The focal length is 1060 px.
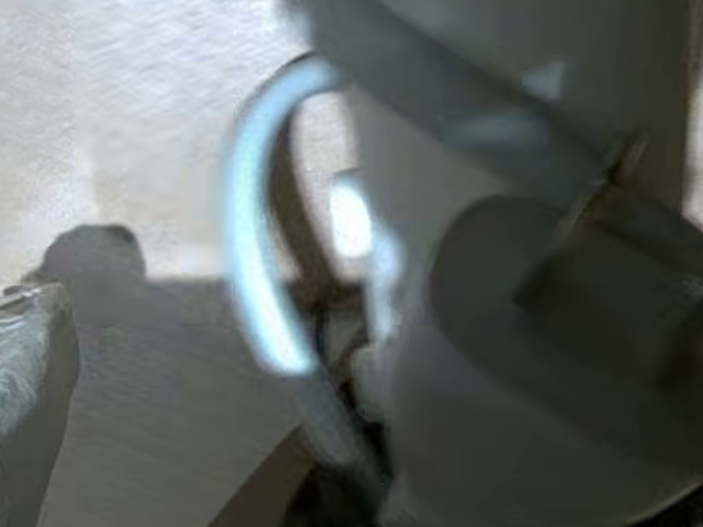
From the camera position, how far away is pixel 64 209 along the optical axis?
16.2 centimetres

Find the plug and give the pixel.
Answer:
(597, 325)

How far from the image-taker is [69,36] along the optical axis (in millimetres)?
152

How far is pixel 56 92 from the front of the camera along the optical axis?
0.510 feet

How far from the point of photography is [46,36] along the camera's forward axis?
152mm
